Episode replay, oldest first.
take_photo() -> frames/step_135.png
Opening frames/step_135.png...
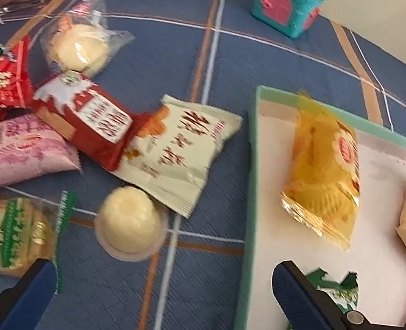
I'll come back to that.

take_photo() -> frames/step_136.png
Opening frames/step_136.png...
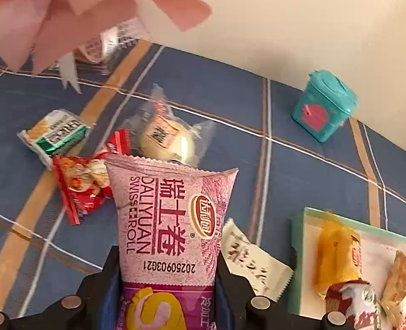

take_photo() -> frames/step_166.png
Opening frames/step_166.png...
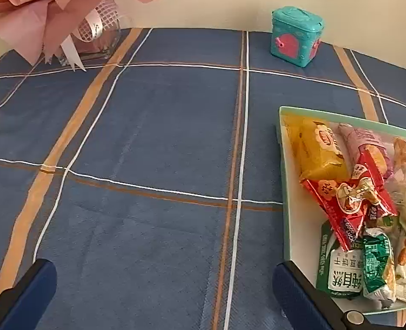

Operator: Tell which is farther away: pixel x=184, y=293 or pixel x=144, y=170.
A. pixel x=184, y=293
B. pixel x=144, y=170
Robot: B
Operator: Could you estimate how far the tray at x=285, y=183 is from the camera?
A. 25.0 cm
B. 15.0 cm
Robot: A
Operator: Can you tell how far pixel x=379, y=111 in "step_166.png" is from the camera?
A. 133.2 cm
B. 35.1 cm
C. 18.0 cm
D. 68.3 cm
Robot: B
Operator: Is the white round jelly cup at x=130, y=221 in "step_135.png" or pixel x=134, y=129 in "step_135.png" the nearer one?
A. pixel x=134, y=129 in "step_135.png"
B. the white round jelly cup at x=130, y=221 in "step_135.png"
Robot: B
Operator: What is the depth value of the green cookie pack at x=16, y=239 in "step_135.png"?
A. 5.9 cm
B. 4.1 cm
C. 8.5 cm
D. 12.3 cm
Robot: D
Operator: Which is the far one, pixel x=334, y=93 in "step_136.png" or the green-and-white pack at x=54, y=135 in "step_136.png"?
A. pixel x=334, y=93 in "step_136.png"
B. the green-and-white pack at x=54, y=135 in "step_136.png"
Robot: A
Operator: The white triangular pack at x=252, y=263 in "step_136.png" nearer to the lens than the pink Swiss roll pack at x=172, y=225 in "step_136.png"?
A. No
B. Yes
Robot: A
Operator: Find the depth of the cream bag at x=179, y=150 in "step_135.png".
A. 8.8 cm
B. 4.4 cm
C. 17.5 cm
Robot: C
